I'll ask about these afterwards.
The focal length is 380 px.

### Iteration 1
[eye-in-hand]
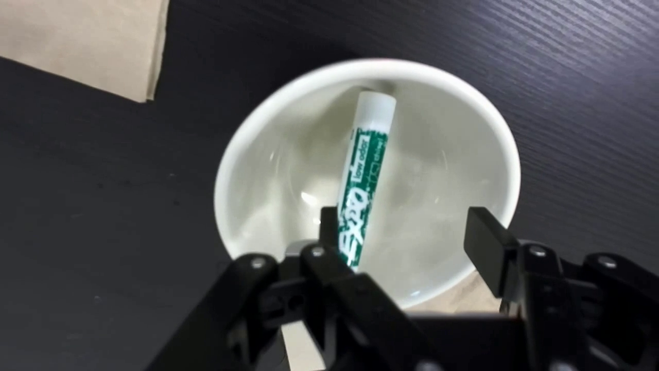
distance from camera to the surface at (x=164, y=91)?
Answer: Looks like 7.3 in.
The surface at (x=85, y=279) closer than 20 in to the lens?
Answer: Yes
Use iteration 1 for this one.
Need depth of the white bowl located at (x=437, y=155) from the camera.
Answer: The white bowl located at (x=437, y=155) sits about 7.7 in away.

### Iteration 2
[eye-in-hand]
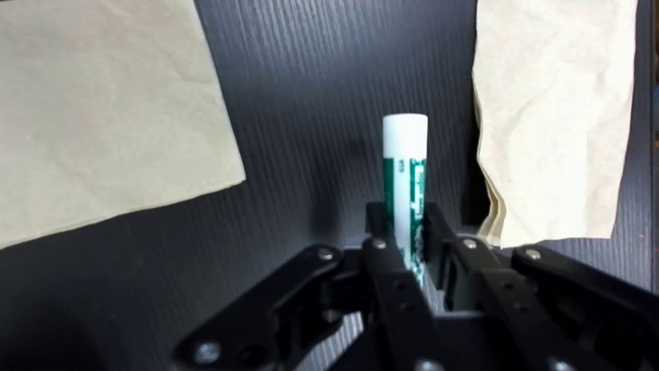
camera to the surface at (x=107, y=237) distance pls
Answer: Close to 7.7 in.
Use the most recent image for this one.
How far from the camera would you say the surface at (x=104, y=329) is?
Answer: Approximately 8.0 in.
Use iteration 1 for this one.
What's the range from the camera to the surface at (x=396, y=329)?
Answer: The depth is 3.2 in.
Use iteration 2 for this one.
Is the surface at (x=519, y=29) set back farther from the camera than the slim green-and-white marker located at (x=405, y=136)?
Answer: Yes
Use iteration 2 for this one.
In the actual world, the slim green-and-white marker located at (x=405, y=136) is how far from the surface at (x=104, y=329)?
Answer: Around 7.4 in.
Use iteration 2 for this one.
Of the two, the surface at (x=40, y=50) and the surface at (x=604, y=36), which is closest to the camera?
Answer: Should be the surface at (x=40, y=50).
